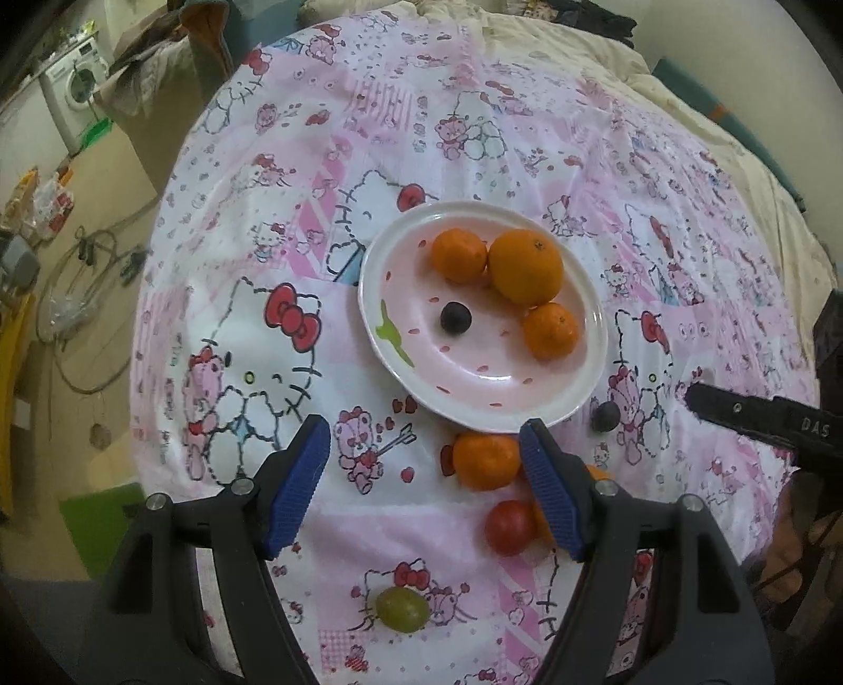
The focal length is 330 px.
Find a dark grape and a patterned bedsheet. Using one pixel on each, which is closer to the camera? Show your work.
Dark grape: at (456, 317), depth ~ 23.2 cm
Patterned bedsheet: at (369, 106), depth ~ 30.8 cm
Compare the depths: 23.2 < 30.8
Closer to the camera: dark grape
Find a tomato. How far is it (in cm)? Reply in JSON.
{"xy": [510, 528], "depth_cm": 17.3}
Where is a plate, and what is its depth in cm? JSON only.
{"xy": [590, 380], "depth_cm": 21.9}
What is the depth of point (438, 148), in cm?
31.4
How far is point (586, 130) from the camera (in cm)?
37.7
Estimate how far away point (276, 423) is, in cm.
17.7
